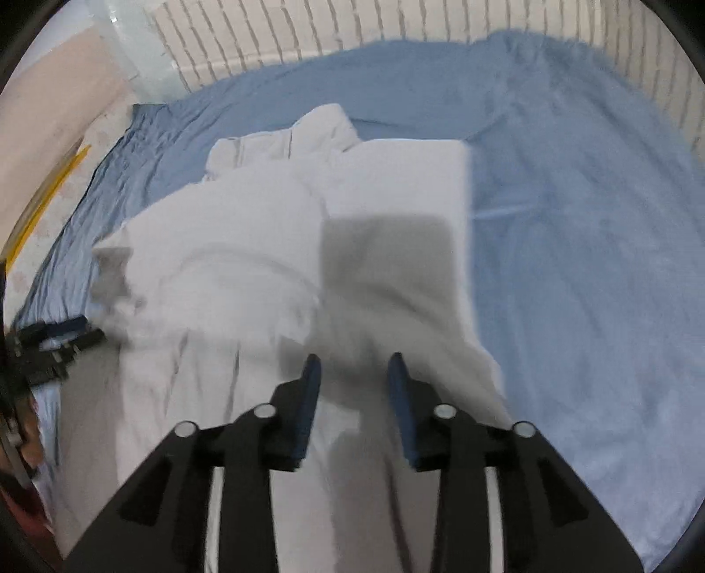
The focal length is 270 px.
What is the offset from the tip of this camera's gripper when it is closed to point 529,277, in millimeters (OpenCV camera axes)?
(157, -50, 83)

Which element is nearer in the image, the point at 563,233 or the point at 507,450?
the point at 507,450

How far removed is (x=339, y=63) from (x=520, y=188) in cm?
68.2

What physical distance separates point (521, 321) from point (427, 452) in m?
0.180

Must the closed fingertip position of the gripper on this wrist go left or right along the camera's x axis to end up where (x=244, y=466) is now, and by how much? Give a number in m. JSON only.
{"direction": "left", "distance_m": 0.030}

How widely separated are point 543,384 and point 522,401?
23mm

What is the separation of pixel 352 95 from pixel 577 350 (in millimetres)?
534

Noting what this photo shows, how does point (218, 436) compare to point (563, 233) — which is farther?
point (563, 233)

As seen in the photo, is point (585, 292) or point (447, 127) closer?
point (585, 292)

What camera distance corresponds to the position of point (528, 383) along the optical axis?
174 millimetres

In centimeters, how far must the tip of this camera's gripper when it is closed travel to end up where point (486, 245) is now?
17.9

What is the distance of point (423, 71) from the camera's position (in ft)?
1.468

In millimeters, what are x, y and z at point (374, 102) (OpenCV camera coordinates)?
(28, -331, 383)

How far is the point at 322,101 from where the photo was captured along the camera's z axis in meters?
0.424

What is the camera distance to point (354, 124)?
35.6 cm

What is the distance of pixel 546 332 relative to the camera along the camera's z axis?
0.187 m

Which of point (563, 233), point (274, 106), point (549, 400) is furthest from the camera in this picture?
point (274, 106)

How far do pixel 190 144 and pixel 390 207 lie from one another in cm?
60.2

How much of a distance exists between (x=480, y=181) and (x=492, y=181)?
1.6cm

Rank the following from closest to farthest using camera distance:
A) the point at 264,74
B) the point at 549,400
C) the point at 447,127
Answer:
the point at 549,400 → the point at 447,127 → the point at 264,74

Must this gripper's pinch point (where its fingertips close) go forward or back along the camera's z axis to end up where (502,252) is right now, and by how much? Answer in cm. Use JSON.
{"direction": "forward", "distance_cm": 9.9}

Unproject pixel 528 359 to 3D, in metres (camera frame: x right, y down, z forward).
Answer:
(0.138, 0.055, 0.182)

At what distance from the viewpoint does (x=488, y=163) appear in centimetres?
28.8

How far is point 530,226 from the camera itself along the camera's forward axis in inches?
9.29

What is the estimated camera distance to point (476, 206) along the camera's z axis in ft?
0.853

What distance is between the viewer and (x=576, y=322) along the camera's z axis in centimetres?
18.2

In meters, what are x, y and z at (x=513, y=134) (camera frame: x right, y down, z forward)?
(0.236, -0.241, 0.309)
